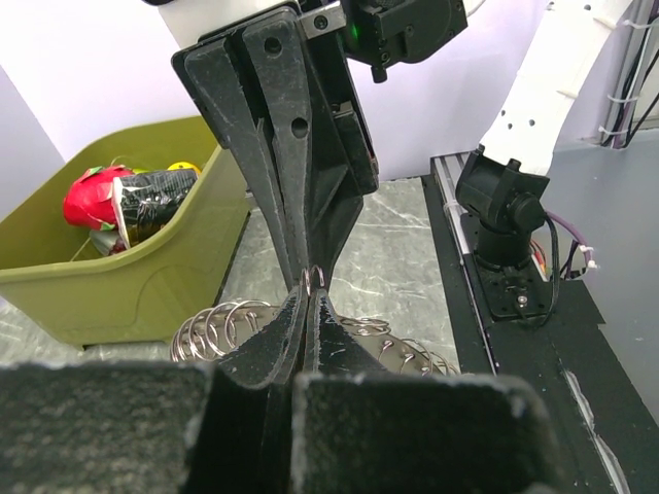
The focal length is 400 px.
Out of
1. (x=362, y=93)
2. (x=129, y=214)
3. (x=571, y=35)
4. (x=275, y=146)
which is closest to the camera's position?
(x=275, y=146)

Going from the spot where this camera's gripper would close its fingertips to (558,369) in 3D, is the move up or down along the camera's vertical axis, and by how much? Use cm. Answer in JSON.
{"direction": "down", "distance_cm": 10.3}

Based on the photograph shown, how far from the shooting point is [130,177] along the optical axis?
0.512 metres

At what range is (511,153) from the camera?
1.354 ft

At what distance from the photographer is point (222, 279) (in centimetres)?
57.4

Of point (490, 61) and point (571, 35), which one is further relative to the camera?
point (490, 61)

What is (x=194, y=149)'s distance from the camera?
72.1cm

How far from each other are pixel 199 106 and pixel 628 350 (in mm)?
453

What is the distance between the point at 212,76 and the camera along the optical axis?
167mm

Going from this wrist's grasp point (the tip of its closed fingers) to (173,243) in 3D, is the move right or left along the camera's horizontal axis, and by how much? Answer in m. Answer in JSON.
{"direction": "left", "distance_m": 0.164}

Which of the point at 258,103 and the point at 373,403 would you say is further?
the point at 258,103

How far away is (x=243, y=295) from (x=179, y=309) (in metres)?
0.106

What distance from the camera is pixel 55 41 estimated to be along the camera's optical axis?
25.69 inches

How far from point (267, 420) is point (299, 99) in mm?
143

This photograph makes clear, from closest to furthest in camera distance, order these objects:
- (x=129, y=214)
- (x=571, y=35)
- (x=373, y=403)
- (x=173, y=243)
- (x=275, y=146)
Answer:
(x=373, y=403) < (x=275, y=146) < (x=571, y=35) < (x=173, y=243) < (x=129, y=214)

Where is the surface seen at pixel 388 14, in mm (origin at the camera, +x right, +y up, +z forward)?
(37, 144, 245)

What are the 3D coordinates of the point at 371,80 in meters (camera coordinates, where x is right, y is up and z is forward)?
(0.072, 0.281, 0.669)

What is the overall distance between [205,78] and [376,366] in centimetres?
14.3

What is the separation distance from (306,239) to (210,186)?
394mm

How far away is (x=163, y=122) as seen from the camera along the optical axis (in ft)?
2.289

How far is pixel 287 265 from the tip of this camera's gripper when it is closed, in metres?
0.027

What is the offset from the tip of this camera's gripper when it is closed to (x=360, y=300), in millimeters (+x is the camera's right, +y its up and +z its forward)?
(48, -48, 376)

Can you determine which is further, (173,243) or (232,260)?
(232,260)

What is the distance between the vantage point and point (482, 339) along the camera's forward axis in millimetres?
451

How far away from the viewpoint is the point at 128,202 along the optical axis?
0.488 metres

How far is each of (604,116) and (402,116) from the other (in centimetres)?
33.6

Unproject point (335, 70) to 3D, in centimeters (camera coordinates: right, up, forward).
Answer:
(0.3, 8.6, 19.2)
